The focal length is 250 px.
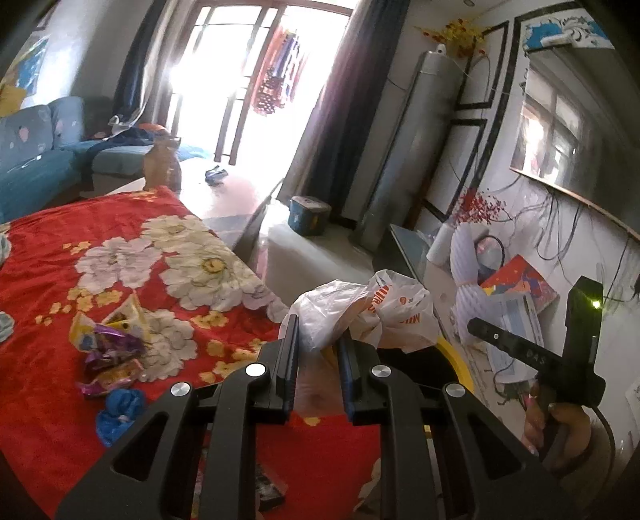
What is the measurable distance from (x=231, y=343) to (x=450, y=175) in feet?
5.915

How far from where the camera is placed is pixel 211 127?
2120 millimetres

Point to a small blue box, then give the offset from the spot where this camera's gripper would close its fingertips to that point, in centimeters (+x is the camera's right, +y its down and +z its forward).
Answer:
(308,214), offset (-7.4, -40.3, 172.9)

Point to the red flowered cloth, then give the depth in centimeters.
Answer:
[120,248], 33.2 centimeters

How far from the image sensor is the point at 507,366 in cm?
53.4

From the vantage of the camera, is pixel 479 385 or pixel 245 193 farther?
pixel 245 193

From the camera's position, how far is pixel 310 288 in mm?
1409

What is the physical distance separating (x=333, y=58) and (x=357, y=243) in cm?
161.1

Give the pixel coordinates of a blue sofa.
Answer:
[36,160]

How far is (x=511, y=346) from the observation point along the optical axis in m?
0.157

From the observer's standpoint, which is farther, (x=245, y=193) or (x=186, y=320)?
(x=245, y=193)

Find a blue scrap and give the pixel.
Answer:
(120, 412)

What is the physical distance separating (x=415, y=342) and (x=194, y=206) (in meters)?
0.961

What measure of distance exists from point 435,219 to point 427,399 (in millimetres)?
1819

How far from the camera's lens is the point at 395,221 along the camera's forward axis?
1925 mm

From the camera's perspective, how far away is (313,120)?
1778 millimetres

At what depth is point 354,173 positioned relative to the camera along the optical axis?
2.047 m

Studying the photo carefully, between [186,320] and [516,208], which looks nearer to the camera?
[186,320]

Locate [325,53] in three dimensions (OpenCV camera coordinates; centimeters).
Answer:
(7.8, -230.2, 196.7)

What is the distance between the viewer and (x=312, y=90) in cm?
224.2

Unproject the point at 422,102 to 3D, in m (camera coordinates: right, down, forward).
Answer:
(0.772, -1.188, 1.416)
